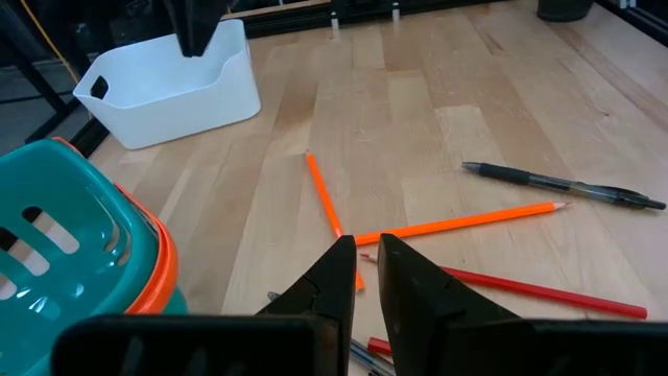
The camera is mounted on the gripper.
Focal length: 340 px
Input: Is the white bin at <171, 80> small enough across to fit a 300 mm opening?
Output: Yes.
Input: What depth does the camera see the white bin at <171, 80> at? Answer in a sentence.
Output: Seen from the camera, the white bin at <171, 80> lies at a depth of 485 mm.
